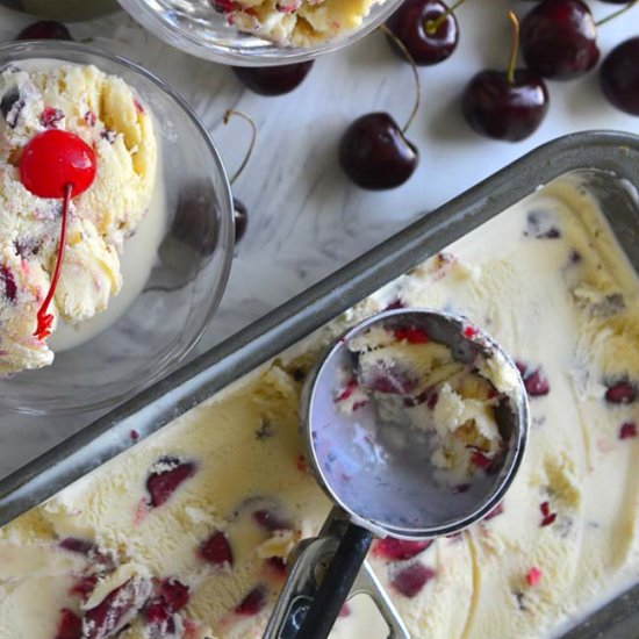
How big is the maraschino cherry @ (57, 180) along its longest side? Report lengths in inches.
2.0 inches.

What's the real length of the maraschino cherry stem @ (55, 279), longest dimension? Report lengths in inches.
1.5 inches.

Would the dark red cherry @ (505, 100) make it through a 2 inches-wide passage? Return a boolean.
True

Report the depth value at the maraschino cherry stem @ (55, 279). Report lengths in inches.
16.0 inches.

